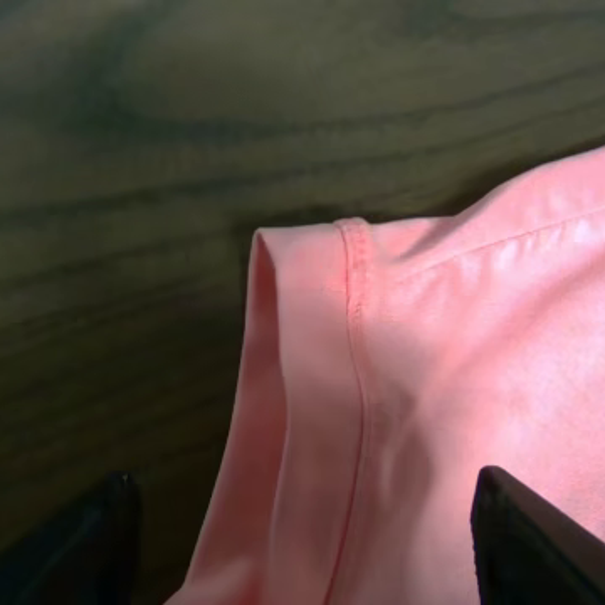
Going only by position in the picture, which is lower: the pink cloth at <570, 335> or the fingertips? the fingertips
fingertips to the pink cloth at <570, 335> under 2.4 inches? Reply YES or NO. NO
